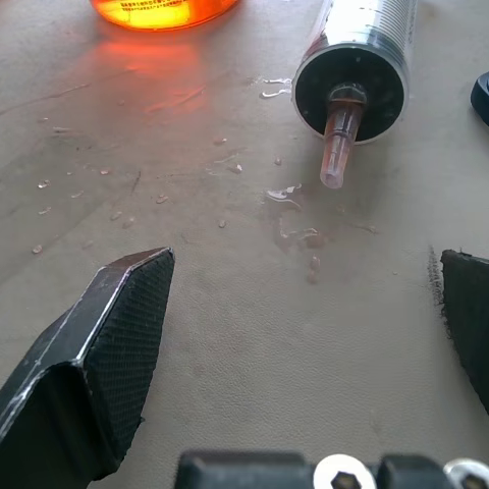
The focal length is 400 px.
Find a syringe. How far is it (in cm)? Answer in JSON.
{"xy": [350, 82], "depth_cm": 11.7}
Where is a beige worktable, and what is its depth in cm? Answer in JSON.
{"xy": [276, 361], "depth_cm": 9.6}
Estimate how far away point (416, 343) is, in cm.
9.7
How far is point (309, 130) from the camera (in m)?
0.14
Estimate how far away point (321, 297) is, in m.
0.11
